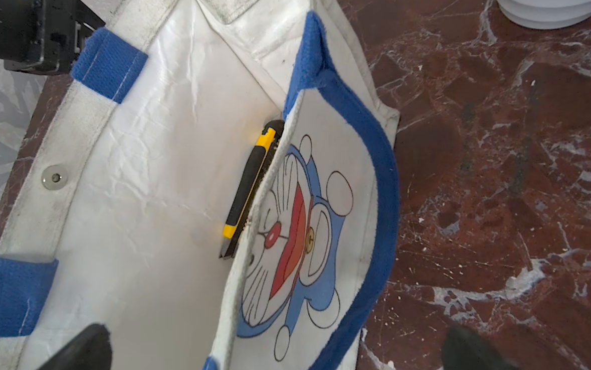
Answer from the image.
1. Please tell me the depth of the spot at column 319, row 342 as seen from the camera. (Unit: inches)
12.1 in
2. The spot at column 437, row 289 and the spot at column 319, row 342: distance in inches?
4.4 in
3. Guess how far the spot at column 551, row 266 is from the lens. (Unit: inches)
11.4 in
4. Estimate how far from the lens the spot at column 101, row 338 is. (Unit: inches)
3.7 in
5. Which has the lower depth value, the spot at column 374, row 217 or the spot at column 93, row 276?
The spot at column 93, row 276
